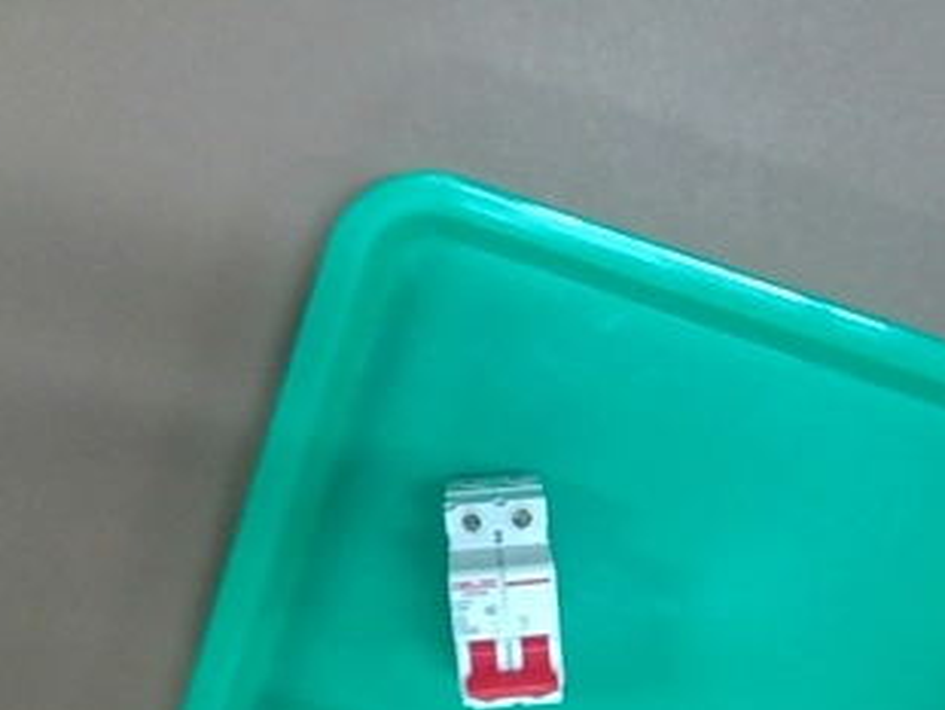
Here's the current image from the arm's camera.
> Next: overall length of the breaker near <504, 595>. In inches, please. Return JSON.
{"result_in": 3.0}
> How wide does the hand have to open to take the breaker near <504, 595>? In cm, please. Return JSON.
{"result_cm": 3.5}
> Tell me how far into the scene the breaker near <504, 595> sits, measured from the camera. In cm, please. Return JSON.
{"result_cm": 38.8}
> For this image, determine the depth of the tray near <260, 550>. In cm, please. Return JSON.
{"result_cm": 42.8}
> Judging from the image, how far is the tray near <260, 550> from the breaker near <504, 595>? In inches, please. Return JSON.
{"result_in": 3.8}
